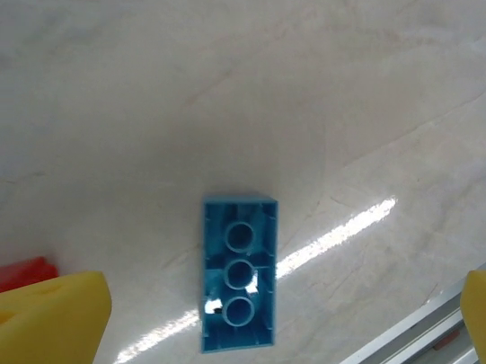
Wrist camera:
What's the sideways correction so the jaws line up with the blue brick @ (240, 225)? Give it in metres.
0.018 m left
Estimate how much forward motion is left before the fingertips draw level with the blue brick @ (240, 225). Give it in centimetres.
5.3 cm
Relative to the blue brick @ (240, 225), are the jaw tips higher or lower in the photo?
lower
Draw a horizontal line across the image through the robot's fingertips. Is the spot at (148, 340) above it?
no
